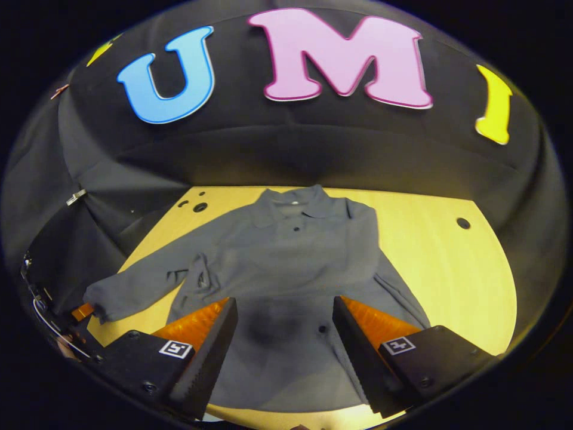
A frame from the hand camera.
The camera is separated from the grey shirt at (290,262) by 0.38 meters.
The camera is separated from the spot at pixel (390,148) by 0.41 meters.
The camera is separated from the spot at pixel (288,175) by 0.58 meters.
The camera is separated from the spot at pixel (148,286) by 0.35 meters.
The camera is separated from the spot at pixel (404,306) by 0.26 meters.
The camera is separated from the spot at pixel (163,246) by 0.49 meters.
